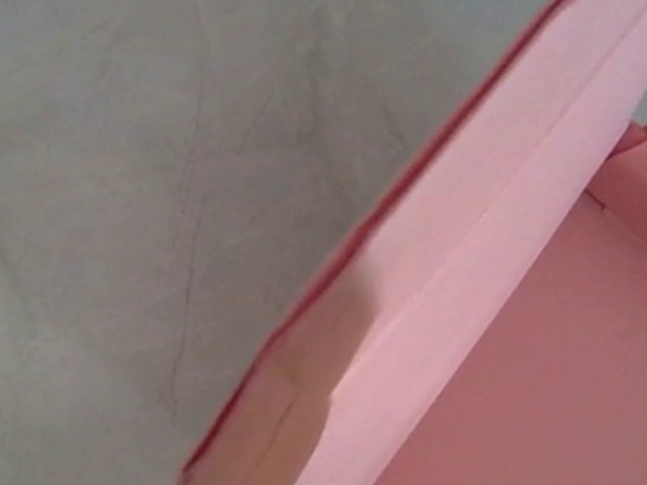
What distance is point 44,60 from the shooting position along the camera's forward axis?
0.219 meters

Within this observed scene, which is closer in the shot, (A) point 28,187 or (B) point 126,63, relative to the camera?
(A) point 28,187

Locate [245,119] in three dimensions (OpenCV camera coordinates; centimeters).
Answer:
(-2.7, -4.2, 23.6)

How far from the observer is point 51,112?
0.703 feet

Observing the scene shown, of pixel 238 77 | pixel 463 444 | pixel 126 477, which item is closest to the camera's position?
pixel 126 477

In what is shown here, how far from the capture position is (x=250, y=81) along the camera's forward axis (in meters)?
0.241

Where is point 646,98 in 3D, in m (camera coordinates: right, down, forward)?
(0.128, -0.057, 0.297)

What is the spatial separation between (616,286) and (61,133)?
190 mm

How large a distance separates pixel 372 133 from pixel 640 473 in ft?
0.470

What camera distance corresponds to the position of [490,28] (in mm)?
282

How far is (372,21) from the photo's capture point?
265 millimetres

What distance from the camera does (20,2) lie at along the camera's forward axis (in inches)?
8.71

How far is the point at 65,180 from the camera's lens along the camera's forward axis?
210mm

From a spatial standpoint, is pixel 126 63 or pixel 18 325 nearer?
pixel 18 325

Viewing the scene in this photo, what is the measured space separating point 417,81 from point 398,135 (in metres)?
0.024

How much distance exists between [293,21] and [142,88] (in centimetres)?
6.3

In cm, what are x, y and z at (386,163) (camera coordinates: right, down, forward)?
(2.1, -2.8, 25.0)

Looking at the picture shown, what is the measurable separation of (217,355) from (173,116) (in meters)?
0.081

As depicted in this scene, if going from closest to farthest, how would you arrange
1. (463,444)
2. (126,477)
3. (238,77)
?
(126,477) → (463,444) → (238,77)

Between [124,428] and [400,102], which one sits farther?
[400,102]

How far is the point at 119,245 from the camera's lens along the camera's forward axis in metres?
0.210

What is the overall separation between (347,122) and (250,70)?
0.039 meters

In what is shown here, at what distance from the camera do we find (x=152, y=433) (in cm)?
19.7
